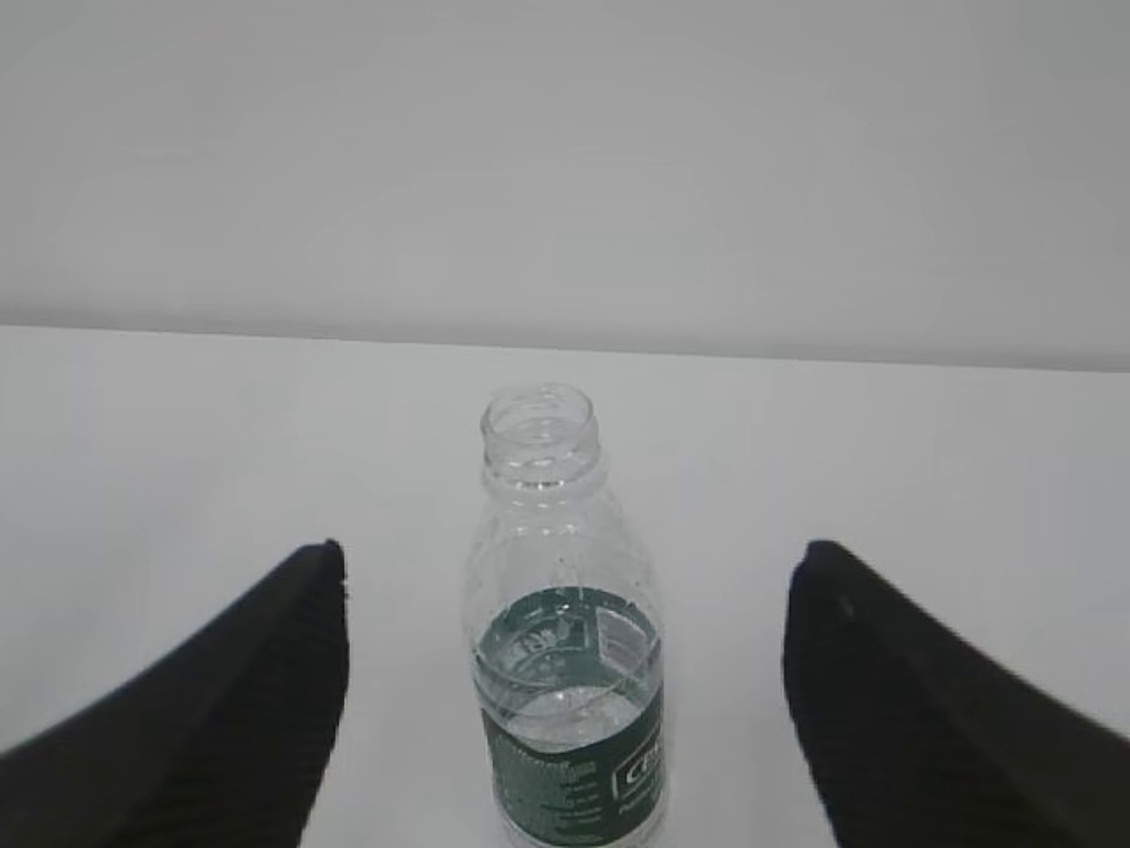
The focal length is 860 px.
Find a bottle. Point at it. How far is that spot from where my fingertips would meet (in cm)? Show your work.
Where the fingertips would meet: at (560, 573), depth ≈ 12.1 cm
Bottle: at (565, 619), depth ≈ 23.6 cm
Ahead = object depth − fingertip depth = 23.6 − 12.1 = 11.5 cm
Right of the fingertips ≈ 0.0 cm
Down from the fingertips ≈ 3.6 cm
Distance = √(ahead² + right² + down²) = √(11.5² + 0.0² + 3.6²) = 12.1 cm
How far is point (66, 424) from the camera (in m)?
0.53
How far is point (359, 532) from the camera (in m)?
0.43
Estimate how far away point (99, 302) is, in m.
0.62
